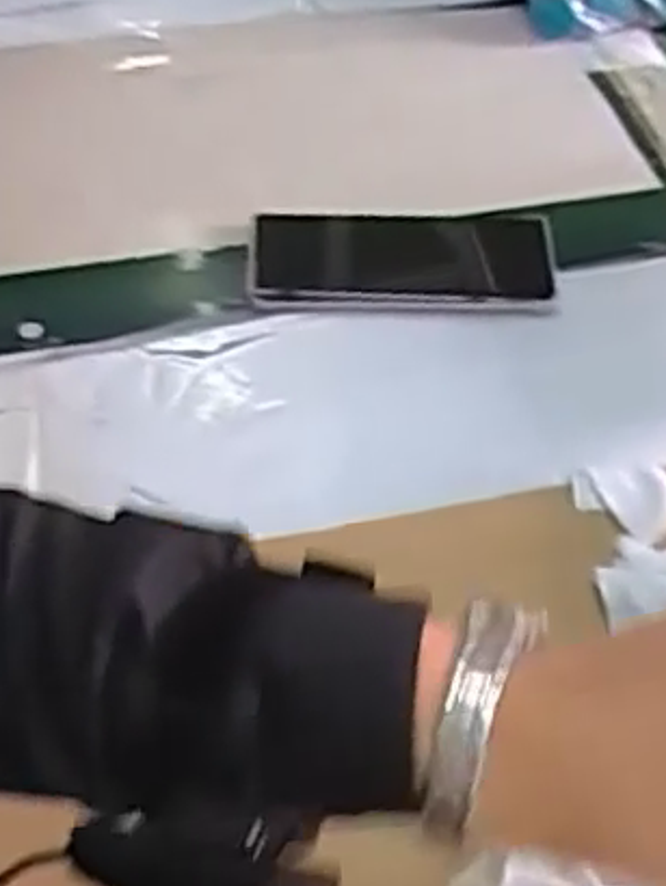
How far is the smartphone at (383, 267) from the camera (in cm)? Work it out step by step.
Edge pixels: (248, 259), (554, 259)
Physical span parallel to the image plane ≈ 16.2 cm
Span in pixels = 554 - 248 = 306 px
Focal length ≈ 1290 px
Distance = focal length × physical span / span in pixels = 1290 × 16.2 / 306 = 68.3 cm
